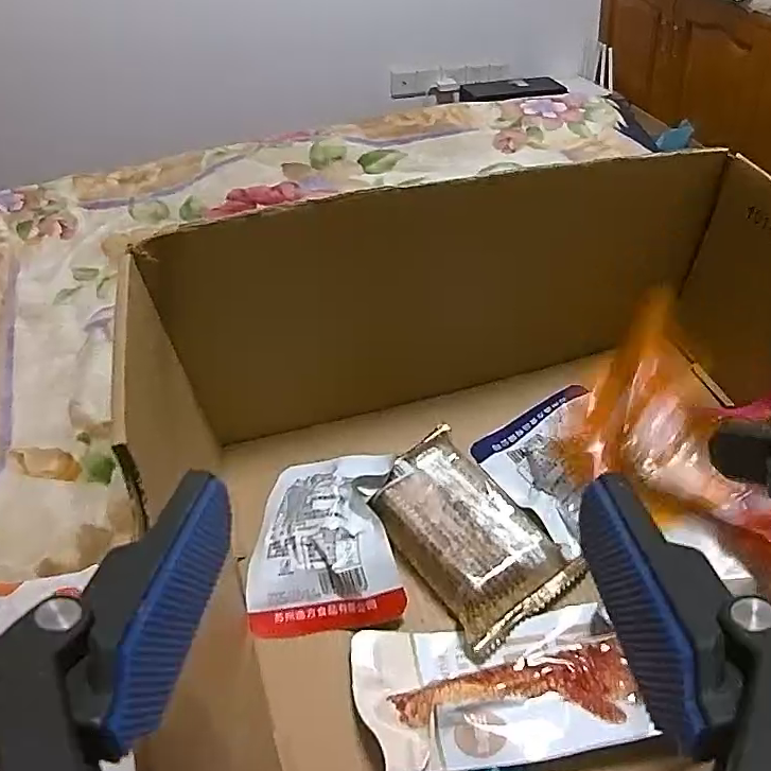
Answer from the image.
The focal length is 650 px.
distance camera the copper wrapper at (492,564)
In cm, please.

24.3 centimeters

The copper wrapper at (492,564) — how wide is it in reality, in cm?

4.9 centimeters

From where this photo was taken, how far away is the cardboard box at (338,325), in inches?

11.6 inches

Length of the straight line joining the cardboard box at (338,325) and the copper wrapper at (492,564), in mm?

126 millimeters

